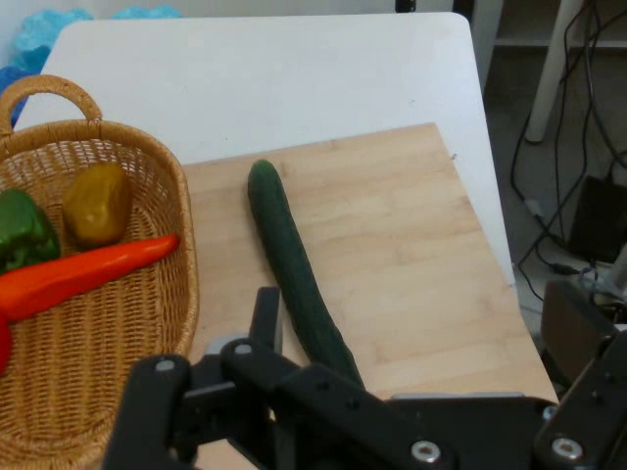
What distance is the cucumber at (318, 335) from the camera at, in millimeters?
510 millimeters

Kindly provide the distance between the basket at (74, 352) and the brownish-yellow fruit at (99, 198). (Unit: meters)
0.149 meters

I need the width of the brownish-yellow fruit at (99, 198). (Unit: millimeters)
64 millimeters

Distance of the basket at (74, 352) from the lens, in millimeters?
540 millimeters

